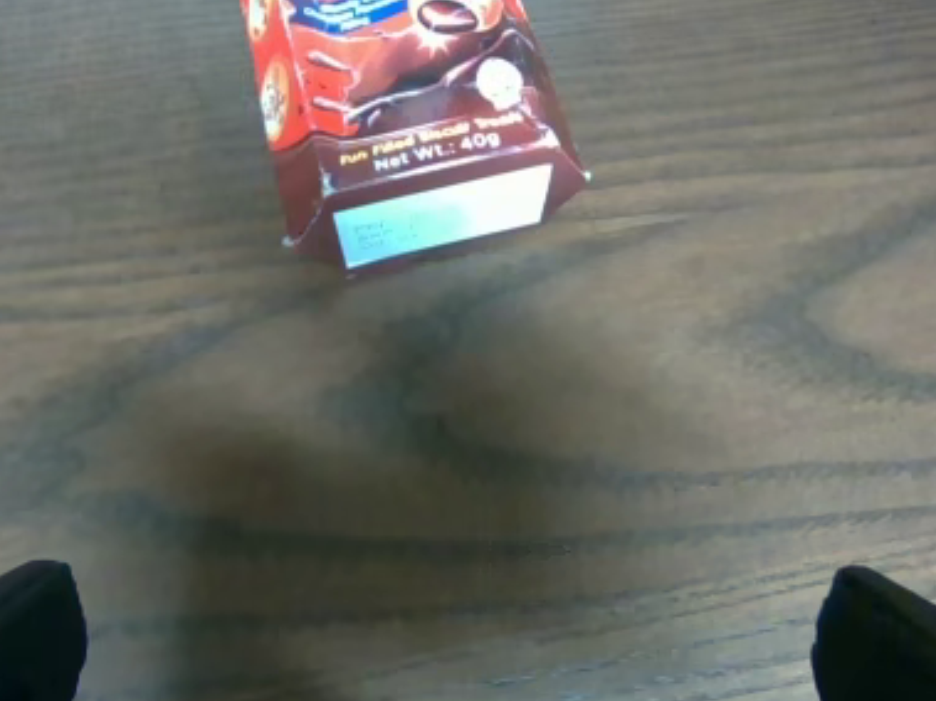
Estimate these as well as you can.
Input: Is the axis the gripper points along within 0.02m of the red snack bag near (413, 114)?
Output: no
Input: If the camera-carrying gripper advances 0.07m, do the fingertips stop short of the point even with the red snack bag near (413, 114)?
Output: yes
